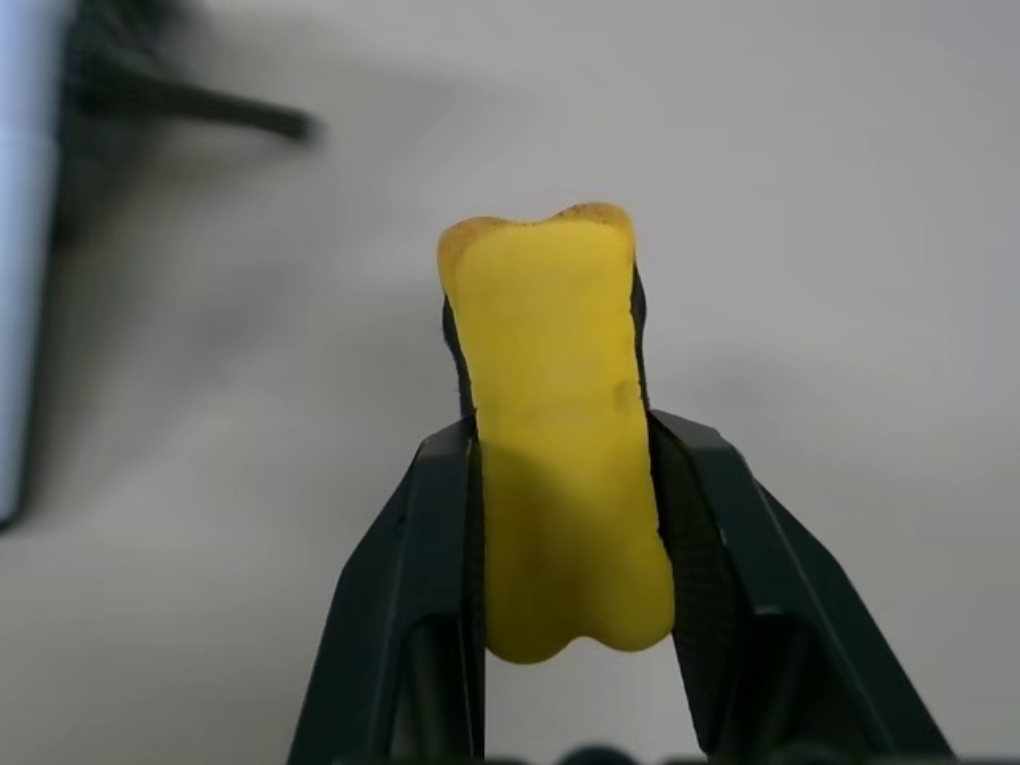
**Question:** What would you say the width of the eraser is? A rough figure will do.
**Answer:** 2 cm

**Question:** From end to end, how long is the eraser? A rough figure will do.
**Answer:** 6 cm

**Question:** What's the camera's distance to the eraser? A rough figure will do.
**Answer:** 9 cm

